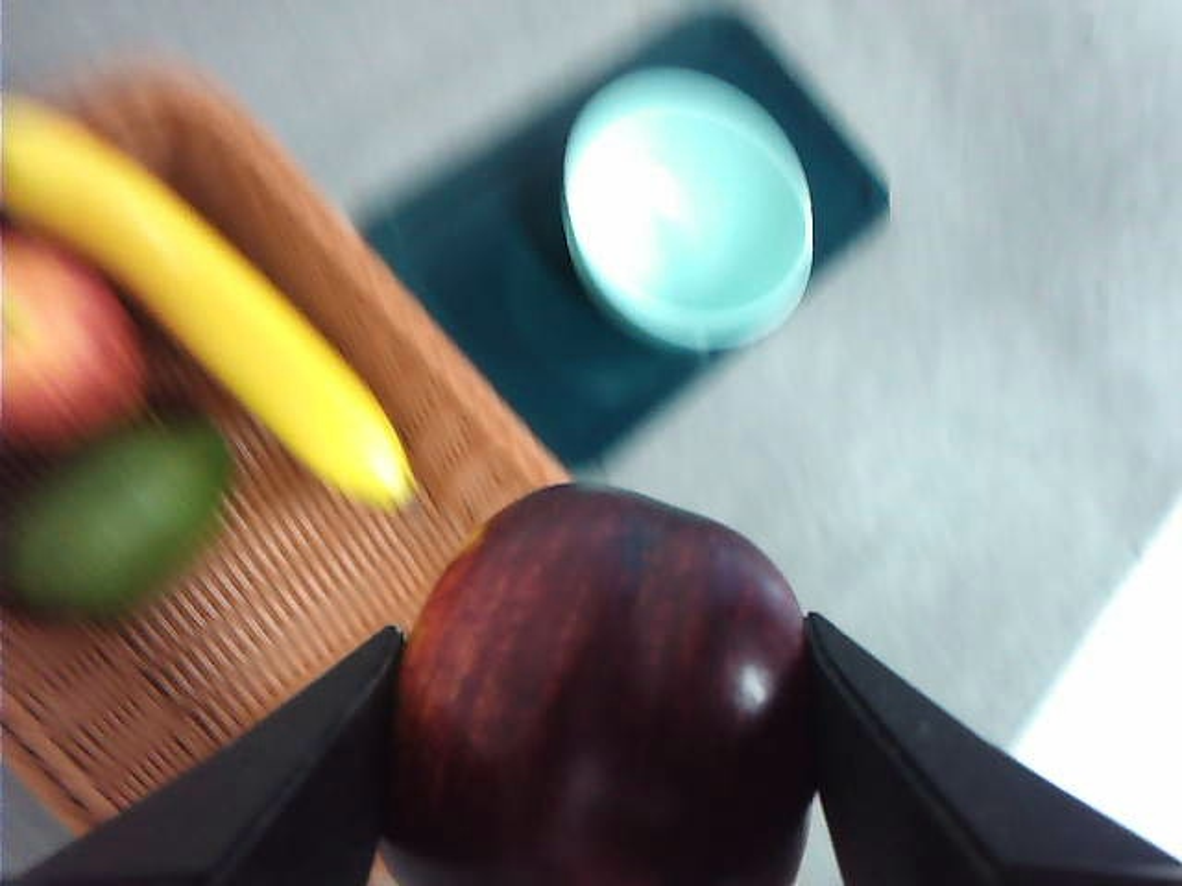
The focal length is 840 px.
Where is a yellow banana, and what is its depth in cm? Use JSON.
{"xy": [71, 185], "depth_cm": 28.5}
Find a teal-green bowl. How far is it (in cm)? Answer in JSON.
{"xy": [687, 207], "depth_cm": 42.2}
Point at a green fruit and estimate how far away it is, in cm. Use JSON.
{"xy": [113, 525], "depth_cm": 28.4}
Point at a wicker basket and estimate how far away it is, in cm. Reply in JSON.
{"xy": [113, 709], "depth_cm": 31.3}
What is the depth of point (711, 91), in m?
0.464
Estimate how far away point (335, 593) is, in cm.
35.3
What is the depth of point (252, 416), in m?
0.352
